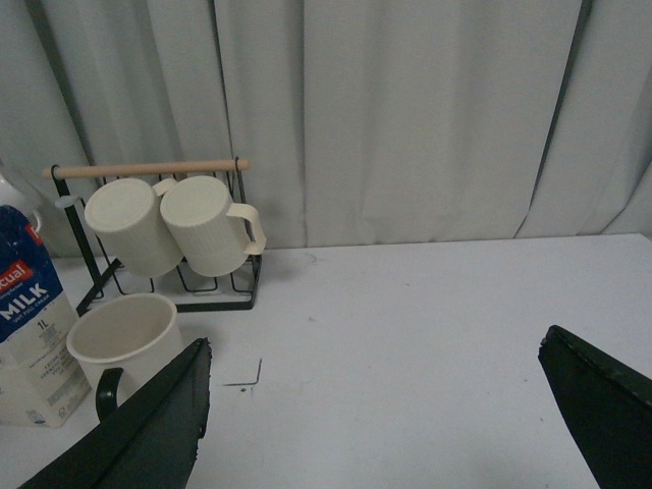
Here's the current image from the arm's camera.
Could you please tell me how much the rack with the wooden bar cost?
The photo can't show its price.
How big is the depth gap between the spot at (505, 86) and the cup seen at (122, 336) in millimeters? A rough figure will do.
88 mm.
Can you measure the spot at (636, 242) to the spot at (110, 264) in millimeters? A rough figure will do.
796 mm.
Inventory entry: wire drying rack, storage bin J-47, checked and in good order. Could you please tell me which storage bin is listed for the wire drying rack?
Bin J-47.
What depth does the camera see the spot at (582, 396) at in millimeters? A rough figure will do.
85 mm.
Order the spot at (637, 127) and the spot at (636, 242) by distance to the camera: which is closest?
The spot at (637, 127).
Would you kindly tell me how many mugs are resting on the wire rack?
Two mugs.
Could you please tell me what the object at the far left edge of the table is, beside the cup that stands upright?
It is a carton of milk.
